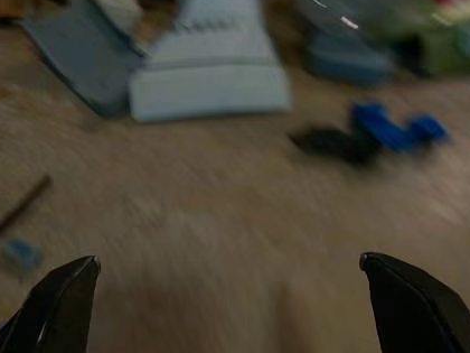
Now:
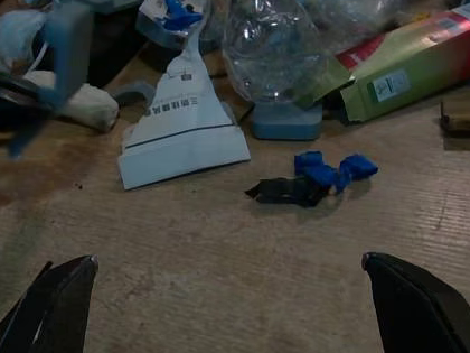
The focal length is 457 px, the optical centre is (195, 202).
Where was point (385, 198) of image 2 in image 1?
[448, 173]
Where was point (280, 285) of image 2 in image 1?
[311, 252]
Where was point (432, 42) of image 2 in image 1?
out of view
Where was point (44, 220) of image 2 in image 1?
[47, 125]
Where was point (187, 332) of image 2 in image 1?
[197, 287]
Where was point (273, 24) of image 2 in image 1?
out of view
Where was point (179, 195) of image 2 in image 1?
[209, 124]
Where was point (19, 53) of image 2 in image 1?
out of view
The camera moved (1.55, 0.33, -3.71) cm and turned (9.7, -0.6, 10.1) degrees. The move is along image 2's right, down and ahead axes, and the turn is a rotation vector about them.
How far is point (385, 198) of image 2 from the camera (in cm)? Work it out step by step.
Same point in image 1: (448, 173)
Lens distortion: small
Corrected for the turn = (448, 173) rotated by (-9.7, 0.6, -10.1) degrees = (451, 206)
Parallax in x = 451 - 385 = 66 px
Pixels from centre = 451 - 195 = 256 px
Depth = (focal length × move right - pixels from centre × move ahead) / parallax = (457 × 1.55 - 256 × (-3.71)) / 66 = (708.35 - (-949.76)) / 66 = 1658.11 / 66 = 25.1 cm
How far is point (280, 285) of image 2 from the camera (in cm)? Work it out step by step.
Same point in image 1: (311, 252)
Lens distortion: small
Corrected for the turn = (311, 252) rotated by (-9.7, 0.6, -10.1) degrees = (334, 310)
Parallax in x = 334 - 280 = 54 px
Pixels from centre = 334 - 195 = 139 px
Depth = (focal length × move right - pixels from centre × move ahead) / parallax = (457 × 1.55 - 139 × (-3.71)) / 54 = (708.35 - (-515.69)) / 54 = 1224.04 / 54 = 22.7 cm
